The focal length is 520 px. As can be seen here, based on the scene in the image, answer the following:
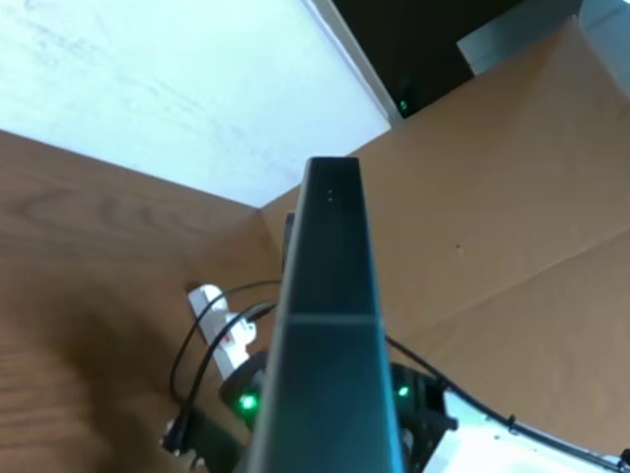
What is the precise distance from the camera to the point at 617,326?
94.1 cm

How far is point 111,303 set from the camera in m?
0.62

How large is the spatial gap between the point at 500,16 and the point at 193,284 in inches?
31.38

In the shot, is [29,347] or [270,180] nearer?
[29,347]

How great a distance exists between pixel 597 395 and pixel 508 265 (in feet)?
0.96

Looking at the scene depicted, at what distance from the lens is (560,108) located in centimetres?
100.9

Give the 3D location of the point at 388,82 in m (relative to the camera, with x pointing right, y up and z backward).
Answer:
(0.147, 0.303, -1.035)

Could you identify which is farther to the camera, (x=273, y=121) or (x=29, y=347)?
(x=273, y=121)

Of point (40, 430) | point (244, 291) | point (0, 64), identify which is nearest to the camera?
point (40, 430)

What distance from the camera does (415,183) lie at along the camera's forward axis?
1.11m

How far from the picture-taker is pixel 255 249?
1.10 meters

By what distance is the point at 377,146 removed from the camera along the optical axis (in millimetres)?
1154

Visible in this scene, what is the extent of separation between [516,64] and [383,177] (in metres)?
0.35

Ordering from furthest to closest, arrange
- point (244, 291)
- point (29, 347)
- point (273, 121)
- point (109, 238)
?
point (244, 291) → point (273, 121) → point (109, 238) → point (29, 347)

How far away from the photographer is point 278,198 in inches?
48.70

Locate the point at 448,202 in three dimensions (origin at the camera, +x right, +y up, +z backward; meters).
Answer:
(0.279, 0.070, -1.081)

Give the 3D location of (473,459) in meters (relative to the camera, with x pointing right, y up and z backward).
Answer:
(0.122, -0.171, -0.388)

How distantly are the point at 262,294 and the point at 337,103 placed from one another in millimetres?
387

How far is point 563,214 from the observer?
0.99m

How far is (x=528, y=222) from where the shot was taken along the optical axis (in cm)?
101.6

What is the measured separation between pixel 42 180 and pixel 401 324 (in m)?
0.73

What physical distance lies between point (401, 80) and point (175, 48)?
0.56m

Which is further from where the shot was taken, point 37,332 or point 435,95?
point 435,95
